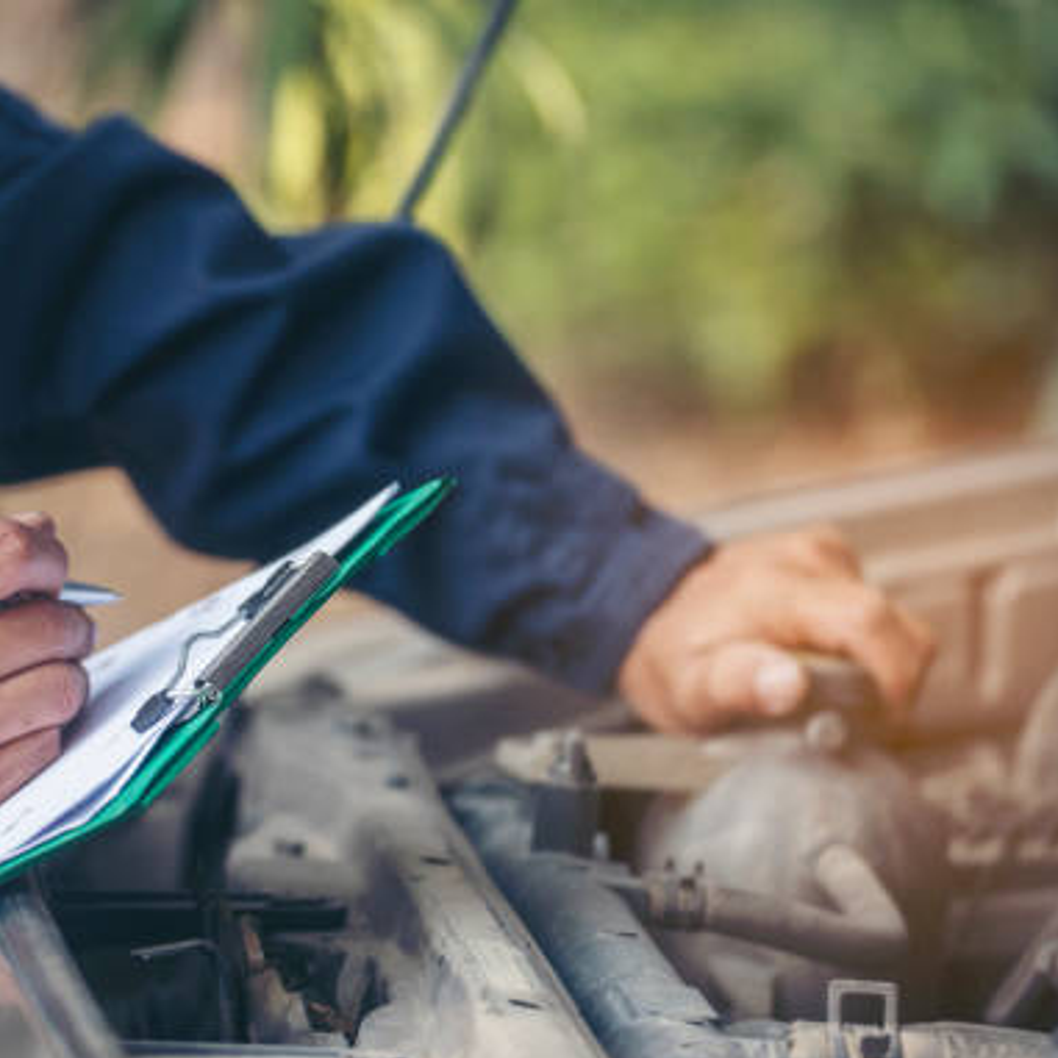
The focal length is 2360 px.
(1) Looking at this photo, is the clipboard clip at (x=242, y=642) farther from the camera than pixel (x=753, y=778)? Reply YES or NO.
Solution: NO
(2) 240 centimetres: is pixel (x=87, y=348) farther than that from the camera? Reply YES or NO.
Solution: NO
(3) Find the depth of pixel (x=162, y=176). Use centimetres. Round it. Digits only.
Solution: 112
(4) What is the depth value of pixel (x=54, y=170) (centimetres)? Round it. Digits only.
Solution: 111
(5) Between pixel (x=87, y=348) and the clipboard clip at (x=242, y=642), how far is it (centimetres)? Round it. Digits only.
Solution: 40
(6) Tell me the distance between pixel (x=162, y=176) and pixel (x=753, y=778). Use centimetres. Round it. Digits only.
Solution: 40
